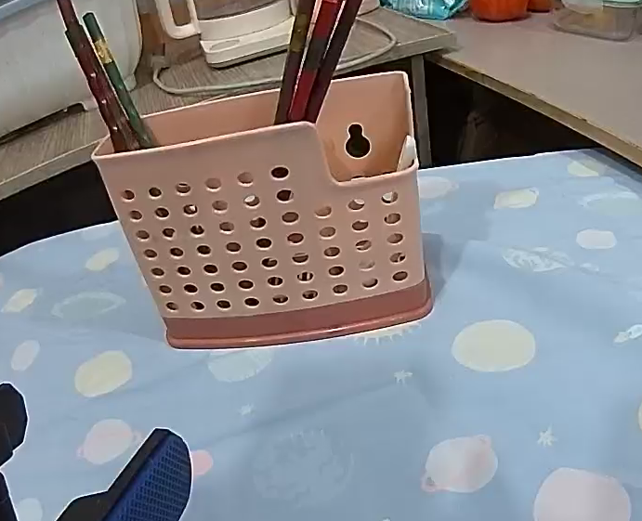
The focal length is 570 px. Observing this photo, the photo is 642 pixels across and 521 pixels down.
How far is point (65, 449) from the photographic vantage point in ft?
1.071

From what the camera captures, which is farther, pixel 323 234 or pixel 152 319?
pixel 152 319

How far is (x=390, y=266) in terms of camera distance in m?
0.346

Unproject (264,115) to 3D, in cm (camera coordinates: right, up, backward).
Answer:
(-3.7, 8.9, -34.9)

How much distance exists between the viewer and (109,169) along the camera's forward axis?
313mm

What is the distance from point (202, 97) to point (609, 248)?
1.516ft

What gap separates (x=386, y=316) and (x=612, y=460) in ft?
0.550

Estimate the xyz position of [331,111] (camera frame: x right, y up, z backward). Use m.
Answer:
(0.005, 0.091, -0.348)

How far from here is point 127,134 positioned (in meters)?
0.346

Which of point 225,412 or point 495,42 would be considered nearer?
point 225,412

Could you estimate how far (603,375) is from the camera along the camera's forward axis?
11.34 inches

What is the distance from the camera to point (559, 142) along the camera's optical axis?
56.2 centimetres

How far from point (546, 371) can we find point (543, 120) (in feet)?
1.165

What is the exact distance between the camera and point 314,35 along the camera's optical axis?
0.251 meters

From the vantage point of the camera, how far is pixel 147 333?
40.4 centimetres

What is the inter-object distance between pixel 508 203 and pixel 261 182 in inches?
9.23

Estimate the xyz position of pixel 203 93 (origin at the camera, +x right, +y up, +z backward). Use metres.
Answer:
(-0.140, 0.191, -0.638)

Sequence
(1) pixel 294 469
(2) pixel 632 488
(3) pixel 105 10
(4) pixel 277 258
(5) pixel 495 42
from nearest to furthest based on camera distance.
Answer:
(2) pixel 632 488 → (1) pixel 294 469 → (4) pixel 277 258 → (3) pixel 105 10 → (5) pixel 495 42

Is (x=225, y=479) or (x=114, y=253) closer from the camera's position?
(x=225, y=479)

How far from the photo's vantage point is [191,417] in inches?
13.04

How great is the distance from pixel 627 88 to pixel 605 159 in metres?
0.107

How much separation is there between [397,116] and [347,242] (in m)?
0.082

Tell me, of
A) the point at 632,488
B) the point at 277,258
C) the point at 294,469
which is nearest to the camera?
the point at 632,488
